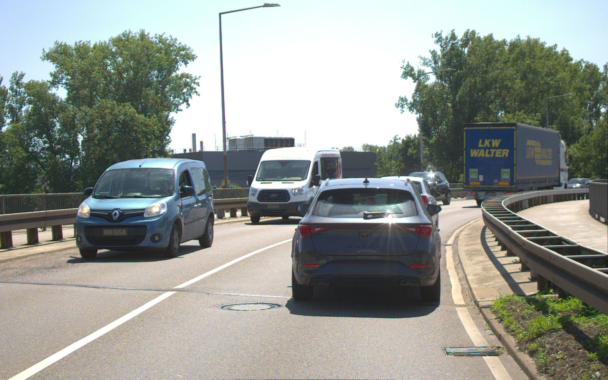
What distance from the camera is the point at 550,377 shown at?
7746 millimetres

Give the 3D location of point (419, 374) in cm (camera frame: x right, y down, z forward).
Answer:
(91, 144, 839)

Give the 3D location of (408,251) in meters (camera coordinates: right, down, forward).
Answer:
(1.13, 0.69, 11.50)

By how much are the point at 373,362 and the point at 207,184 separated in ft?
41.5

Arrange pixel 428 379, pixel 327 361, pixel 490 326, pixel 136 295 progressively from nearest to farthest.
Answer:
pixel 428 379 < pixel 327 361 < pixel 490 326 < pixel 136 295

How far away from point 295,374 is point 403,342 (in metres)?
1.91

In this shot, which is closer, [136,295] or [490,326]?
[490,326]

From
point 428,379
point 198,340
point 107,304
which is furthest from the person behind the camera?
point 107,304

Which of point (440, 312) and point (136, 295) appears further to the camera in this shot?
point (136, 295)

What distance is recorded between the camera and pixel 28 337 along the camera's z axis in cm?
1025

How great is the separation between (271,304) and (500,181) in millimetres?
40092

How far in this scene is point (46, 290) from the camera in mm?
14219

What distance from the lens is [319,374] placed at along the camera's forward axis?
837 cm

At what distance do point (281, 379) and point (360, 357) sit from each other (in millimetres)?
1100

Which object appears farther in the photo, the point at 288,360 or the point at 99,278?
the point at 99,278

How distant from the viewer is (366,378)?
26.9ft

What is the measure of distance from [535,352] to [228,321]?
12.8ft

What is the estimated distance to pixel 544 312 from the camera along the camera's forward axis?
1036 centimetres

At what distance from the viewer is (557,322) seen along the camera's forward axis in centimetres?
900

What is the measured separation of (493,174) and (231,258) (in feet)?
113

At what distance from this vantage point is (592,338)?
8.50 m

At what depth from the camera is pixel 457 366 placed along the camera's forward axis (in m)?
8.65

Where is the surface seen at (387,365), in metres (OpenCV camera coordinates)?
(0.69, 1.45, 8.80)
